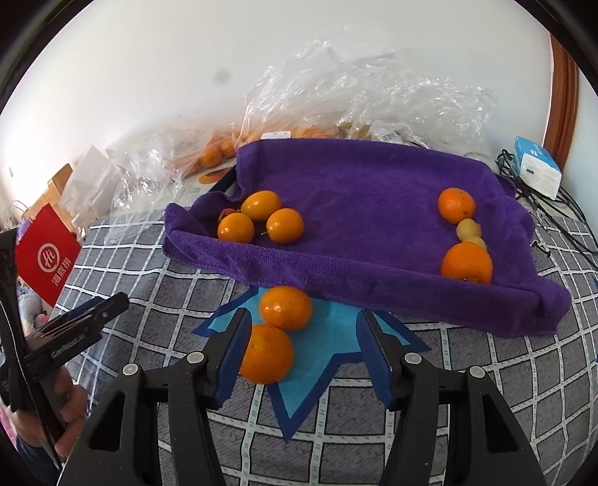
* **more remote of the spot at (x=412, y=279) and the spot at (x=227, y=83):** the spot at (x=227, y=83)
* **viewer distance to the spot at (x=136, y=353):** 5.9 inches
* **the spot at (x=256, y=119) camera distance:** 13.3 inches
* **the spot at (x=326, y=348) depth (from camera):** 5.8 inches
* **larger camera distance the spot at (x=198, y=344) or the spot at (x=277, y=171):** the spot at (x=277, y=171)
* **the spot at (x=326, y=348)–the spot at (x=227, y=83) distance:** 18.5 inches
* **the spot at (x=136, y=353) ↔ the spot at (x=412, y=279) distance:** 9.0 inches
